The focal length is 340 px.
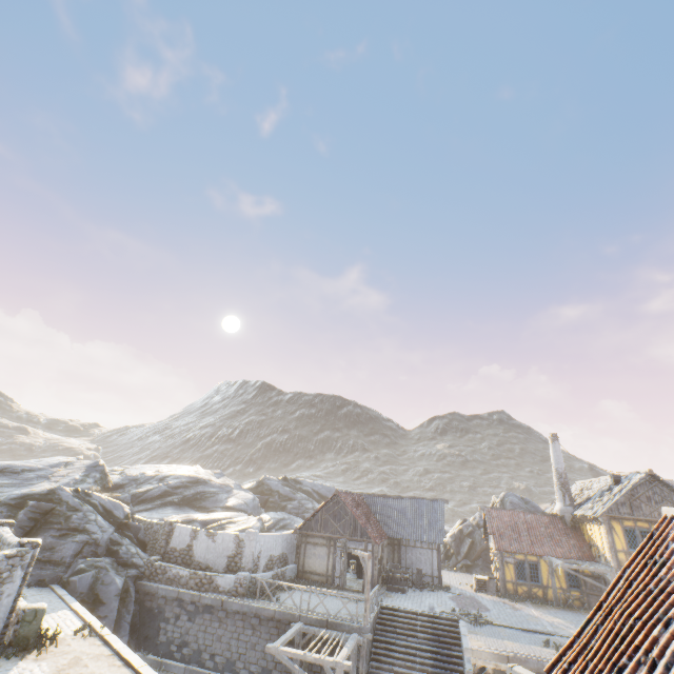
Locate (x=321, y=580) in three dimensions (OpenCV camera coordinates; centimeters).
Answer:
(-104, 1663, 2298)

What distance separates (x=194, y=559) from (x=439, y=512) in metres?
18.9

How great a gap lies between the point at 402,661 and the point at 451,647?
8.66 feet

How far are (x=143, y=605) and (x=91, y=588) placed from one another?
3.21m

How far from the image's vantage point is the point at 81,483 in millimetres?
25406

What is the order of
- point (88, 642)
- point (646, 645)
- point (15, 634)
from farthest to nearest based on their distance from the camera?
point (88, 642) > point (15, 634) > point (646, 645)

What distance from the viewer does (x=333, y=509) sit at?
24484mm

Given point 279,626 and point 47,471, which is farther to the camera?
point 47,471

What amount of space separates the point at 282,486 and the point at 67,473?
23.5m

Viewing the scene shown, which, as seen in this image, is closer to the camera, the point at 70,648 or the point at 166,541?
the point at 70,648

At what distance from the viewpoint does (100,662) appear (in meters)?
11.2

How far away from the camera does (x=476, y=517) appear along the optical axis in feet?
118

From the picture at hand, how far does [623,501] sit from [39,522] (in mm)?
36704

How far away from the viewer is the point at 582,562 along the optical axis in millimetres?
22672

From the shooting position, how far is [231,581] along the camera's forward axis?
1912cm

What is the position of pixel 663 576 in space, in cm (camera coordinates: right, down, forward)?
(597, 437, 615)

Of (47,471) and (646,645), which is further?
(47,471)

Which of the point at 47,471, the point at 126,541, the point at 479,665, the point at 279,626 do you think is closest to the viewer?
the point at 479,665

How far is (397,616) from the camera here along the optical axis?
1927 cm

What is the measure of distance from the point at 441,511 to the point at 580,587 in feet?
32.6

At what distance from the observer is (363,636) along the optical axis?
16.3 m

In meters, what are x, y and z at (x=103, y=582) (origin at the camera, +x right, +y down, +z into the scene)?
(-12.84, 13.53, 18.55)

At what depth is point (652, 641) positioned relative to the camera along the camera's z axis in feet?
17.5
